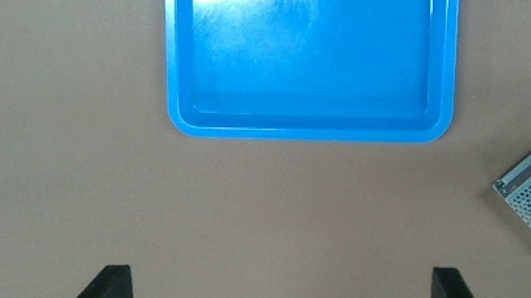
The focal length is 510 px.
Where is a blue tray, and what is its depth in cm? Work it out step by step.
Pixel: (314, 15)
Endpoints: (167, 23), (456, 23)
Size in pixels = 456 - 167 = 289 px
True size ≈ 33.1 cm
Depth = focal length · true size / size in pixels = 510 · 33.1 / 289 = 58.4 cm
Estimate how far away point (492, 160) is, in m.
0.623
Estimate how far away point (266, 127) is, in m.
0.602
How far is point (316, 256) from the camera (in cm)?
65.0
